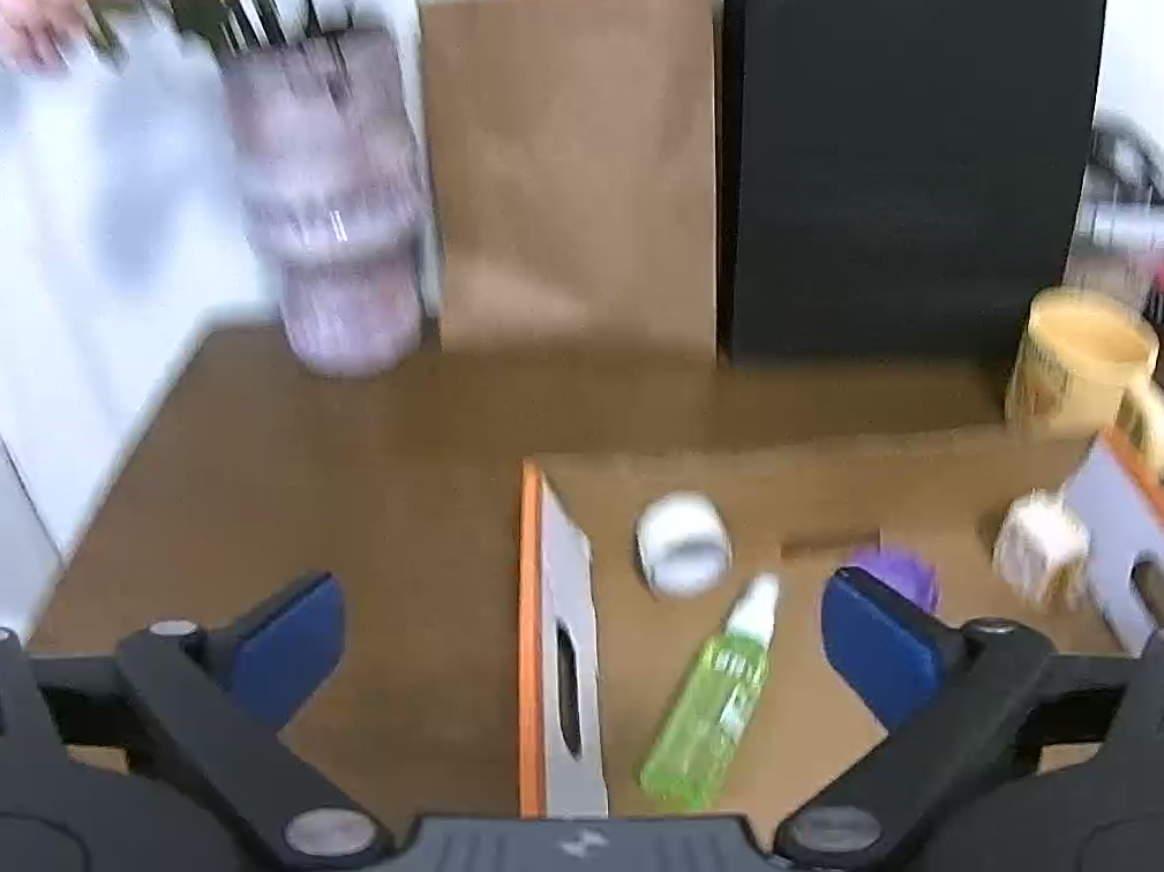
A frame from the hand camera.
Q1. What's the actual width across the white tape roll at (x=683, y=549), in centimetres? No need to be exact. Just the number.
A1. 5

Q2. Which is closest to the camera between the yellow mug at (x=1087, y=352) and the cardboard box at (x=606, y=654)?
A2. cardboard box

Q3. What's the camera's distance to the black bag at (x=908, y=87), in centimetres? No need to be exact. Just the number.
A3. 51

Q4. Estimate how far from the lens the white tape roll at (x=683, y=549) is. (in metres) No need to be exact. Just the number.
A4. 0.44

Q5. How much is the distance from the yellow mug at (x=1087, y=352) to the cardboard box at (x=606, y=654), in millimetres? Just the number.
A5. 380

